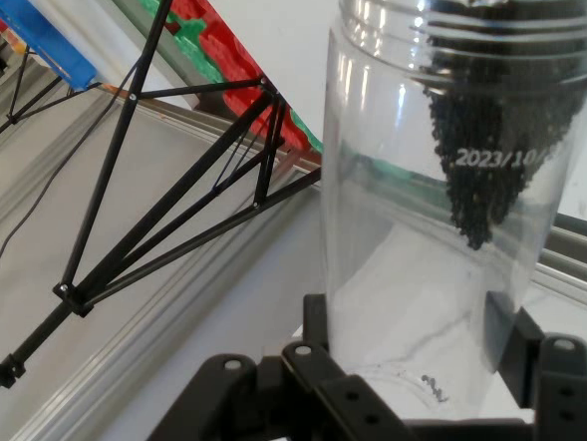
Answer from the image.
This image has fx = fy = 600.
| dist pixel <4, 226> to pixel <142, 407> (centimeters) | 165.9 |
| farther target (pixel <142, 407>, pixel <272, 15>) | pixel <142, 407> |
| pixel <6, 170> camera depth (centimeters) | 296.6 |
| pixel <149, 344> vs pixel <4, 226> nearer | pixel <149, 344> |
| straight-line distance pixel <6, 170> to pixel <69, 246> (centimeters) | 135.0 |
